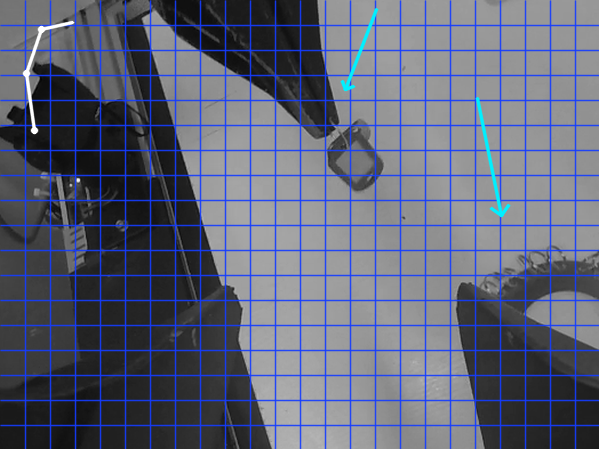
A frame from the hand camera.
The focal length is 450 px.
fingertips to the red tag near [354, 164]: 0.077m.
